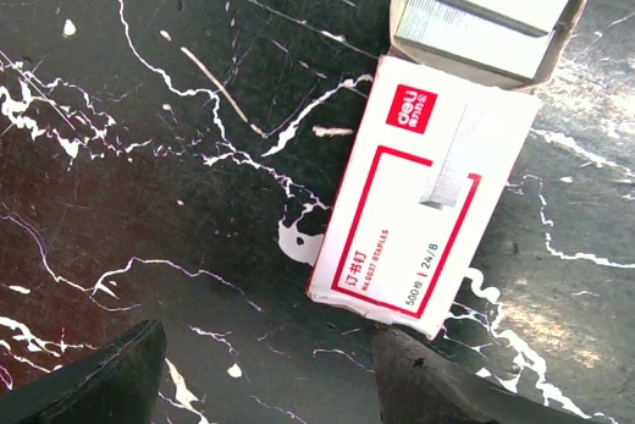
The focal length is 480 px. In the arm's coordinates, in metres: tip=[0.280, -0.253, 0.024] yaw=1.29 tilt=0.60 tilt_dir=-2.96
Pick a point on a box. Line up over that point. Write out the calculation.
Box: at (439, 139)
Spot straight below the gripper: (277, 314)
Error right in the picture ≈ 0.045 m
Error up in the picture ≈ 0.060 m
Picture right, in the arm's axes = (cos(yaw), sin(yaw)) = (cos(1.29), sin(1.29)) = (0.277, 0.961)
Picture up, in the arm's axes = (-sin(yaw), cos(yaw)) = (-0.961, 0.277)
Move = error right × picture right + error up × picture up = 0.045 × (0.277, 0.961) + 0.060 × (-0.961, 0.277) = (-0.045, 0.060) m
New position = tip + move = (0.280, -0.253) + (-0.045, 0.060) = (0.235, -0.193) m
Distance to move = √((-0.045)² + 0.060²) = 0.075 m
Lined up already (within 0.02 m)? 0.075 ≥ 0.02, so no
